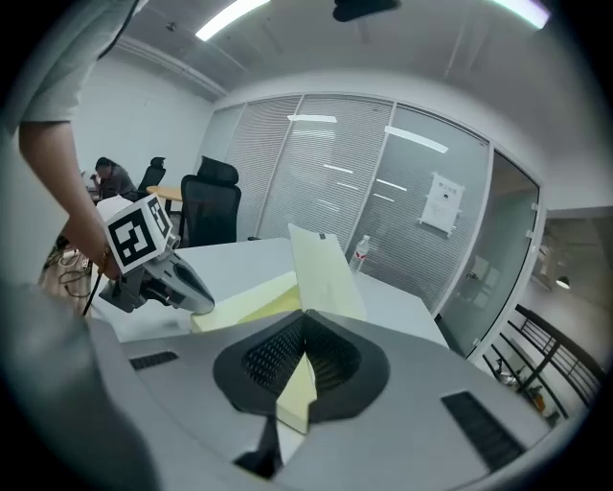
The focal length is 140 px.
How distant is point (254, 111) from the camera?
5.431ft

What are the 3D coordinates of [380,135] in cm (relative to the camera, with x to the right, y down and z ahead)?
(70.0, -102.2, 111.2)

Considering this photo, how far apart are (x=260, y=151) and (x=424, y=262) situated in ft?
7.334

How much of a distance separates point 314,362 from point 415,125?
71.52 inches

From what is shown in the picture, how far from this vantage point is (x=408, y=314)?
0.518m

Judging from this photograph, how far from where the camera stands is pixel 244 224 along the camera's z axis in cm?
185.3

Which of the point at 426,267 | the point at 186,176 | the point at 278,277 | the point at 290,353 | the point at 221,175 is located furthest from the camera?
the point at 426,267

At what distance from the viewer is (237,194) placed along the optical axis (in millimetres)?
1087

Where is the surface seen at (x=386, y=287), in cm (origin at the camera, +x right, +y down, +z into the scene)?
(45.5, 25.9, 75.4)

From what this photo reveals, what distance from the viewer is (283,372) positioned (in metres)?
0.078

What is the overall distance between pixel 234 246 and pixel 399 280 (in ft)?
4.532

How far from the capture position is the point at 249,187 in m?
1.769

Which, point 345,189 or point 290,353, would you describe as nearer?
point 290,353

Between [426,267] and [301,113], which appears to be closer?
[426,267]

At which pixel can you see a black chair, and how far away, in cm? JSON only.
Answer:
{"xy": [215, 204], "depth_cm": 91.4}

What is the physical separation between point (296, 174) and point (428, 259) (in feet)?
5.151

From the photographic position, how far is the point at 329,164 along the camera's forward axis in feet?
4.395

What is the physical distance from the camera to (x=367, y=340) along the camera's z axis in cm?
6.3
